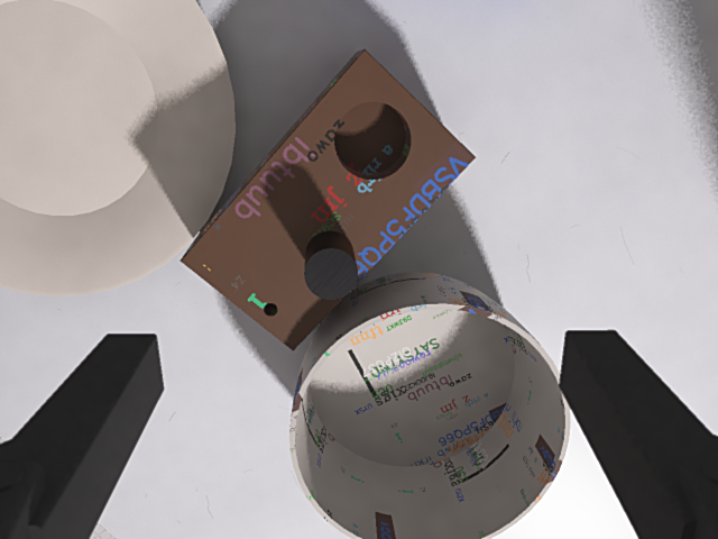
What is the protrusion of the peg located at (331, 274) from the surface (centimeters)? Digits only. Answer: 3.1
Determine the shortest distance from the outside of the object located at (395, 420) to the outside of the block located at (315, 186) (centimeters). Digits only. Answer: 0.8
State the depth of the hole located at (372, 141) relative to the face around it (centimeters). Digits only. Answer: 1.9
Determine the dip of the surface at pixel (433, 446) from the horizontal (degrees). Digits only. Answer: 0
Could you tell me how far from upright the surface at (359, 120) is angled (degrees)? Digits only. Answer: 90
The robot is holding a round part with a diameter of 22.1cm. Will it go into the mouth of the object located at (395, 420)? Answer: No.
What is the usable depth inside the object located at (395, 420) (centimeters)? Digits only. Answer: 6.8
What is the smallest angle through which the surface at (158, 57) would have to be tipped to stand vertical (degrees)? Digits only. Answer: 67
